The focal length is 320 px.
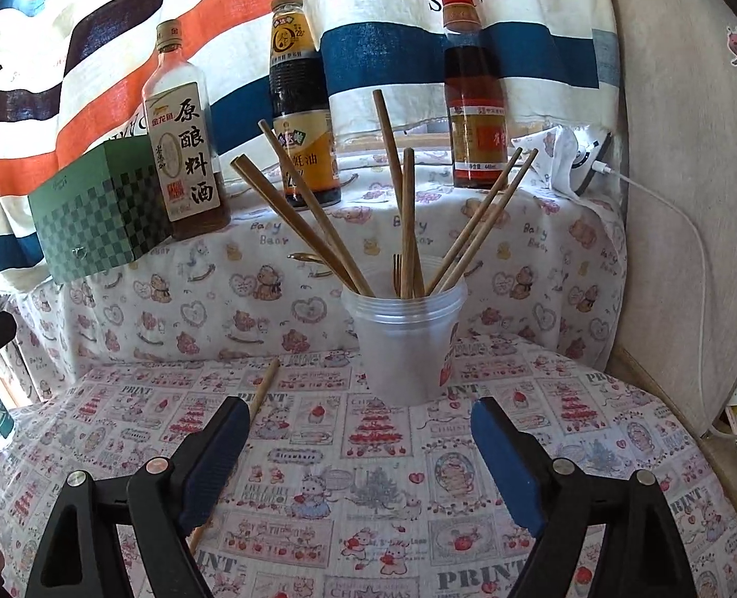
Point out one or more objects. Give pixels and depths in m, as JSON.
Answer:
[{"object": "cup", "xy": [408, 348], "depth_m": 0.224}]

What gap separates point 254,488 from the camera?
18.8cm

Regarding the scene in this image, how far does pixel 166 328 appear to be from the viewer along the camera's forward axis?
31.6 cm

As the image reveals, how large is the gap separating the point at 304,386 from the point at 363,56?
30.6 centimetres

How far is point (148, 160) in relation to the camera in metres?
0.273

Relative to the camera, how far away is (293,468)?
20.5 centimetres

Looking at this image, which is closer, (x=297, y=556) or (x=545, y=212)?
(x=297, y=556)

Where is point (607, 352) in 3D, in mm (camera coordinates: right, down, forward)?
(294, 61, 307)

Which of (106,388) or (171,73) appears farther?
(106,388)

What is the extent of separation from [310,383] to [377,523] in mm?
158

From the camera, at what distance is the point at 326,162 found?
291 millimetres

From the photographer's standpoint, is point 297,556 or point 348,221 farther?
point 348,221

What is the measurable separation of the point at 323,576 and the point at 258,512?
66 mm

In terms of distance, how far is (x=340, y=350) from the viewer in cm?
33.7

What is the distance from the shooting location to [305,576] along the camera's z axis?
128 millimetres

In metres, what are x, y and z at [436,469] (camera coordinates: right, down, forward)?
(0.048, 0.117, 0.195)

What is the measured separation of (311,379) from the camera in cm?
30.0

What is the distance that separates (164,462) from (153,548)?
0.096ft
